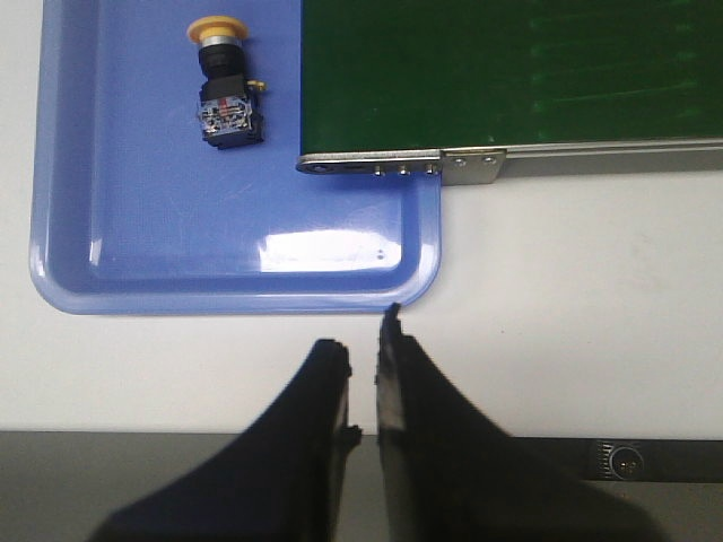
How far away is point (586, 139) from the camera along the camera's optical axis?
0.914 ft

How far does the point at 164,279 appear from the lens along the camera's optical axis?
36.2 centimetres

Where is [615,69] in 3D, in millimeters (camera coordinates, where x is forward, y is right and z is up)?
(282, 128, 89)

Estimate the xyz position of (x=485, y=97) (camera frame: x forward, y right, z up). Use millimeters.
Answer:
(287, 63, 77)

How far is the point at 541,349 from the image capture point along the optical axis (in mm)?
328

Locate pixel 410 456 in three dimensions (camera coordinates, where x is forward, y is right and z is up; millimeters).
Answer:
(82, 7, -31)

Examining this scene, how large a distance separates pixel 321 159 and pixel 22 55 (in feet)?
0.869

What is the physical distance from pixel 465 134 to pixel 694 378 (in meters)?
0.191

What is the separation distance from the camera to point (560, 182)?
0.339 meters

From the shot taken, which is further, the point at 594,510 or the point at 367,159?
the point at 367,159

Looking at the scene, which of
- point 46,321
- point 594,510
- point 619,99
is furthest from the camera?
point 46,321

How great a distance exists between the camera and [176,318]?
36.1 cm

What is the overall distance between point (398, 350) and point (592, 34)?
9.82 inches

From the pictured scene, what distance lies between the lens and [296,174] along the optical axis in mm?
362

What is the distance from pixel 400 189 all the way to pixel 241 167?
0.352ft

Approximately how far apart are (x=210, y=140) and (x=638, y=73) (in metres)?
0.245

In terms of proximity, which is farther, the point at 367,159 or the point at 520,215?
the point at 520,215

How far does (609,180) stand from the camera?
336 millimetres

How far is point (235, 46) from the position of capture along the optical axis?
1.148 ft

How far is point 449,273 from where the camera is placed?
34.1 cm

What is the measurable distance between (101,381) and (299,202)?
0.173m

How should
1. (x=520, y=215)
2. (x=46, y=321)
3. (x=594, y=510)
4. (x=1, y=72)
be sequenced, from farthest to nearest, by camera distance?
(x=1, y=72) → (x=46, y=321) → (x=520, y=215) → (x=594, y=510)

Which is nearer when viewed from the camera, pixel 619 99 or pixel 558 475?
pixel 558 475
